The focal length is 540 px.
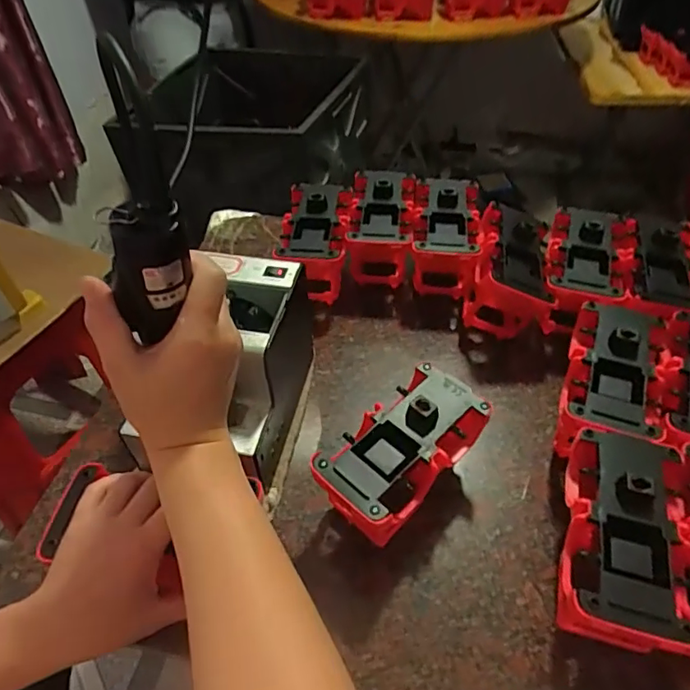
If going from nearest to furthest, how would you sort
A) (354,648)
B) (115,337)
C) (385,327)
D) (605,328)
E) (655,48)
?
(115,337), (354,648), (605,328), (385,327), (655,48)

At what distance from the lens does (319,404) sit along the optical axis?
0.58 meters

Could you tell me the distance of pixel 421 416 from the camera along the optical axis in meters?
0.45

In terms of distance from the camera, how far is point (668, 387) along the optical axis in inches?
19.27

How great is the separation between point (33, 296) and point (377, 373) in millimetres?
620

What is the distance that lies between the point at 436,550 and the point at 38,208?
146.2 centimetres

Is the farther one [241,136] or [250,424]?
[241,136]

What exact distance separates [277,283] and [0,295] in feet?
1.68

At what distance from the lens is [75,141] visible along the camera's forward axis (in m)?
1.43

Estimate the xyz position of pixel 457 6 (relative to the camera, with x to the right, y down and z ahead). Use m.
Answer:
(0.297, -0.896, 1.425)

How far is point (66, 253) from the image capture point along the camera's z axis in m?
0.93

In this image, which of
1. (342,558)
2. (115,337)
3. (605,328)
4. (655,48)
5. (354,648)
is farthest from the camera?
(655,48)

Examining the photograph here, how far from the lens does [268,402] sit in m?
0.46

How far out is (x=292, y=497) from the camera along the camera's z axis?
51.0 cm

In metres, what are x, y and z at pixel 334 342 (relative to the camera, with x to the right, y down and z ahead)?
(-0.012, -0.003, 0.646)

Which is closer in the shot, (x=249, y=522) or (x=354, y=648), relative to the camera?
(x=249, y=522)

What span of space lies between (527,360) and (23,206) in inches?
54.29

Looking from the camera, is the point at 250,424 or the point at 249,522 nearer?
the point at 249,522

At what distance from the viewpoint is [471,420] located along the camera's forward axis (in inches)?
18.55

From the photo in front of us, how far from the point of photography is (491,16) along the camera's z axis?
151.0 cm

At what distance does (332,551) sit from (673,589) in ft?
0.85

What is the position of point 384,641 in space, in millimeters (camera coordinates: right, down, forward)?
(31, 234, 424)

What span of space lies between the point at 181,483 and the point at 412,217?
18.36 inches
